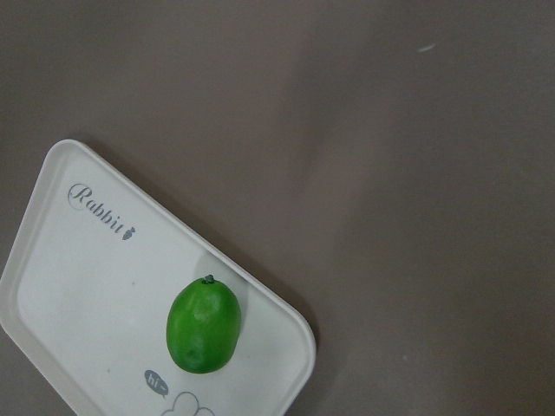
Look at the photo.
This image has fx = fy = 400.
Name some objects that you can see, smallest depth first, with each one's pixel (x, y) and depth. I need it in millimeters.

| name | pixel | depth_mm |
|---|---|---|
| green lime | [204, 319] | 280 |
| white plastic tray | [95, 267] | 374 |

